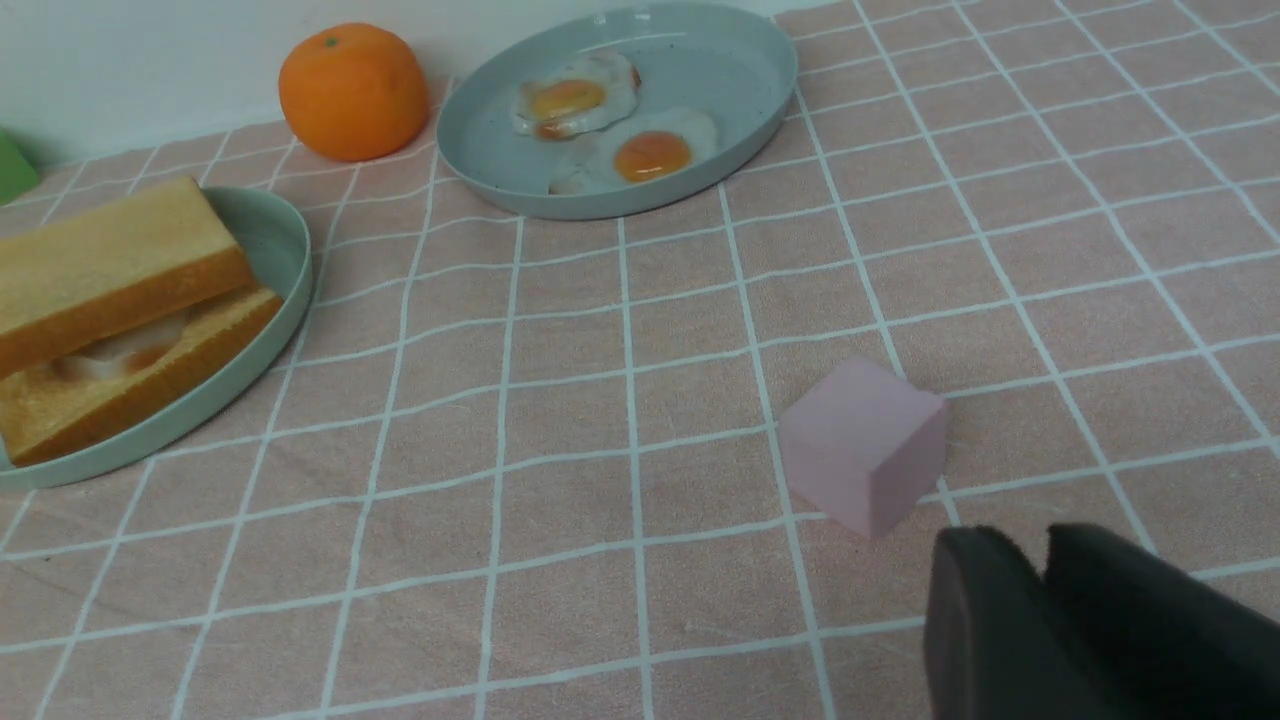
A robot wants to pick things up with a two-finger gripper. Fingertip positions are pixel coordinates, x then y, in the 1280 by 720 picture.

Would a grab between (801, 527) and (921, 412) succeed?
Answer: Yes

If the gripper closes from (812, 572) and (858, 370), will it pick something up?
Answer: Yes

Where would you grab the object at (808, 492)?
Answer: [[761, 422], [983, 519]]

